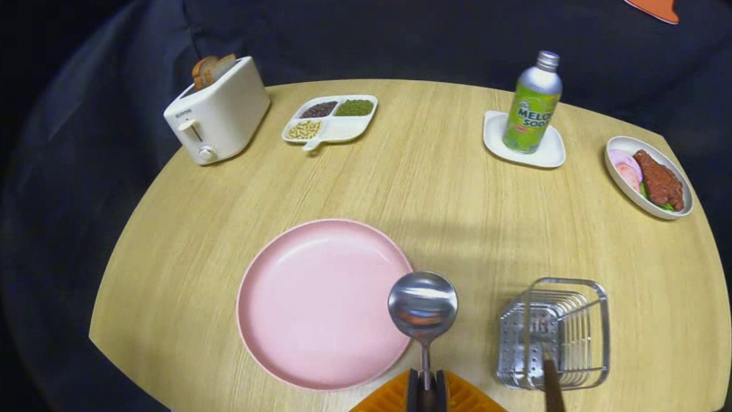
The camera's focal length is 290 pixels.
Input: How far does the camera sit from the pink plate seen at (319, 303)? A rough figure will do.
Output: About 30 centimetres from the camera.
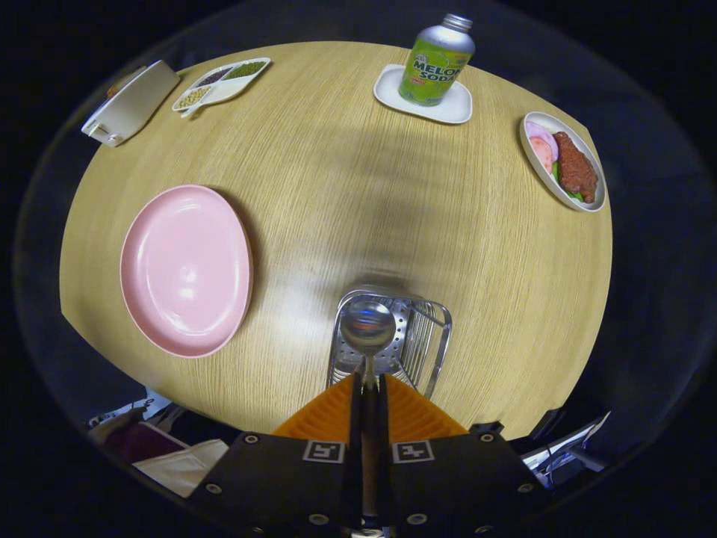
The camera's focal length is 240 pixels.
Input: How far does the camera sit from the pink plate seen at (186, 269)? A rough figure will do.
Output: About 23 centimetres from the camera.
